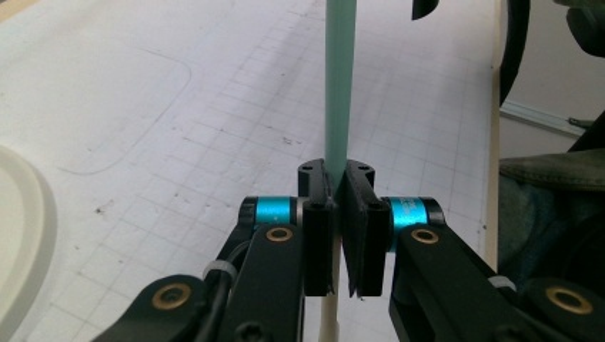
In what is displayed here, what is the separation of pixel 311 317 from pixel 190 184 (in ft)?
0.412

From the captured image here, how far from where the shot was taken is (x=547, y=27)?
1002mm

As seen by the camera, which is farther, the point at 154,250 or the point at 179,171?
the point at 179,171

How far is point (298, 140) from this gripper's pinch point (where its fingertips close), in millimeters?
148

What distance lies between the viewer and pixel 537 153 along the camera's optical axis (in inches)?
44.14

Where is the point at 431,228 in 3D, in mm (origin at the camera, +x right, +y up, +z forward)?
(31, -14, 73)

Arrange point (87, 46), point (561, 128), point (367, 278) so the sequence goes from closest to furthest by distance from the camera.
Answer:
point (367, 278)
point (87, 46)
point (561, 128)

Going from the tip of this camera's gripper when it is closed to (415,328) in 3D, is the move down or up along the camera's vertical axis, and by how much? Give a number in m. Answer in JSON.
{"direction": "down", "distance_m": 0.028}

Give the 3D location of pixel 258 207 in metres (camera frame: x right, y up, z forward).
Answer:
(-0.012, -0.010, 0.085)

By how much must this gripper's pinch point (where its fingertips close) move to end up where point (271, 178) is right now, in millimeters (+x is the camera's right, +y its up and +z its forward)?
(-33, 1, 122)

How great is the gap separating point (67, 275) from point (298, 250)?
0.195 meters

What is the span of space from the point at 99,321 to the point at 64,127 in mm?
164

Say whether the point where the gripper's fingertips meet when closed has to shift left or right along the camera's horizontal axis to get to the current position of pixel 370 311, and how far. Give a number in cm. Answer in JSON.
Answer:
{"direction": "right", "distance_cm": 3.1}

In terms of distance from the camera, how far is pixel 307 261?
8.1 centimetres

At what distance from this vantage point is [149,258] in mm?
197

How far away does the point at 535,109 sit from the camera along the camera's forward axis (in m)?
1.215

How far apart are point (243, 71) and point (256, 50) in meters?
0.036

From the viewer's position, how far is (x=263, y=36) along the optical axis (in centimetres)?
33.6

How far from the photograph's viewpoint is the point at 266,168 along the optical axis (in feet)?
0.787

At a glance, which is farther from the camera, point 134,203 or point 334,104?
point 134,203

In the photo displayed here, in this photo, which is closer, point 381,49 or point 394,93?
point 394,93

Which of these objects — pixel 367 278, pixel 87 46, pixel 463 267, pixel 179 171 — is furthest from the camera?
pixel 87 46

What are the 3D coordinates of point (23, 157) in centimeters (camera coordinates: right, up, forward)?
(-21.2, 1.0, 23.3)

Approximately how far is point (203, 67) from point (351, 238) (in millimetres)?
269

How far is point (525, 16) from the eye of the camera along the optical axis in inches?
10.88

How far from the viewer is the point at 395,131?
269mm

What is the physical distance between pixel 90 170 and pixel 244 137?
4.62 inches
